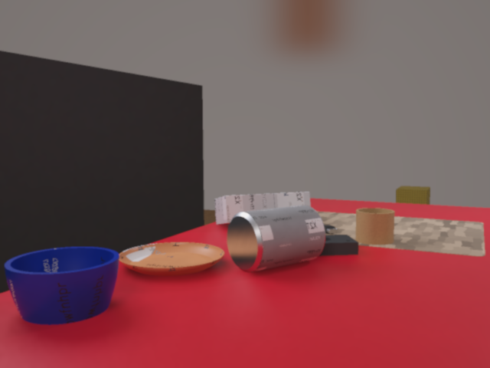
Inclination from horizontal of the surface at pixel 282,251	74°
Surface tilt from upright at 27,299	14°
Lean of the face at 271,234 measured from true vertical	22°
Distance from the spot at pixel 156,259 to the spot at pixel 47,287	0.233 m
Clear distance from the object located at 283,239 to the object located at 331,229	0.148 m
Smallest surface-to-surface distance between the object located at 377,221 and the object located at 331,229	0.041 m
